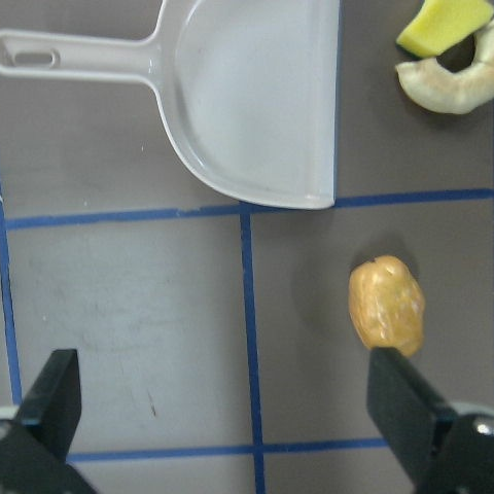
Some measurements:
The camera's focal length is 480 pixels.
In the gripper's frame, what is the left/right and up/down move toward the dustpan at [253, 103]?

4.1 cm right, then 10.8 cm up

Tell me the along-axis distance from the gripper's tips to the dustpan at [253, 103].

31.9 cm

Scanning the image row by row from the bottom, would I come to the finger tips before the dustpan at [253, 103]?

yes

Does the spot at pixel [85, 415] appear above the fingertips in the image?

no

